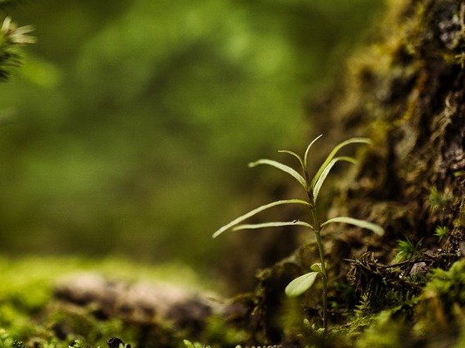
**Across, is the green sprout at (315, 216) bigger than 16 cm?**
Nope.

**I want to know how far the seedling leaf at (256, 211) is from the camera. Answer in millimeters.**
282 mm.

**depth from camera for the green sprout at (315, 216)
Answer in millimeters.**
290 mm.

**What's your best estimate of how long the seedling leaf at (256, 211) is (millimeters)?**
39 mm.

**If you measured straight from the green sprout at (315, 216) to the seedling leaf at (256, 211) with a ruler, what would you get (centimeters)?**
2.6 cm.

